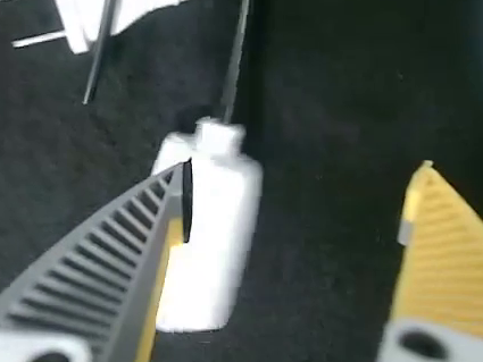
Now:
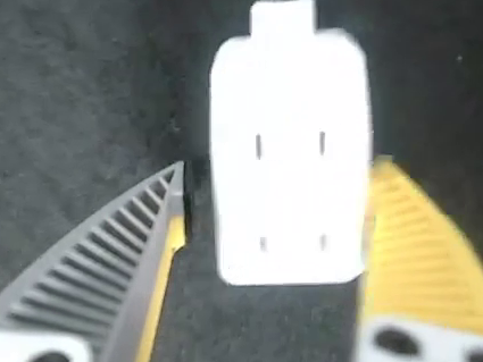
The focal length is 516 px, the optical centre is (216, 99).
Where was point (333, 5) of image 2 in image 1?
[245, 137]
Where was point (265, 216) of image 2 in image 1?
[182, 286]
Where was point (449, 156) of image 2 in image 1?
[323, 244]
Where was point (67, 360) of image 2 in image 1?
on the gripper
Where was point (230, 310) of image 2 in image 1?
[159, 347]
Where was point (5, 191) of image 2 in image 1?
out of view
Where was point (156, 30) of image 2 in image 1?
[120, 142]
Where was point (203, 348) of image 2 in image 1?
out of view
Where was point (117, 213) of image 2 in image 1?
on the gripper
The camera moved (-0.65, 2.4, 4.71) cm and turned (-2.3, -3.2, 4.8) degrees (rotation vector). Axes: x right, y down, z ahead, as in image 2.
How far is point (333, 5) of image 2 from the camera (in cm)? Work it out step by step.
Match in image 1: (245, 137)
Lens distortion: small
Corrected for the turn = (245, 137) rotated by (2.3, 3.2, -4.8) degrees = (276, 113)
Disparity in y = 113 - 5 = 108 px
Pixels from centre = 113 - 99 = 14 px
Depth = (focal length * move down - pixels from centre * move ahead) / disparity = (516 * 2.4 - 14 * 4.71) / 108 = (1238.4 - 65.94) / 108 = 1172.46 / 108 = 10.9 cm
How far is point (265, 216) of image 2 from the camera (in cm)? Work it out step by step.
Match in image 1: (182, 286)
Lens distortion: small
Corrected for the turn = (182, 286) rotated by (2.3, 3.2, -4.8) degrees = (226, 264)
Disparity in y = 264 - 216 = 48 px
Pixels from centre = 264 - 99 = 165 px
Depth = (focal length * move down - pixels from centre * move ahead) / disparity = (516 * 2.4 - 165 * 4.71) / 48 = (1238.4 - 777.15) / 48 = 461.25 / 48 = 9.6 cm
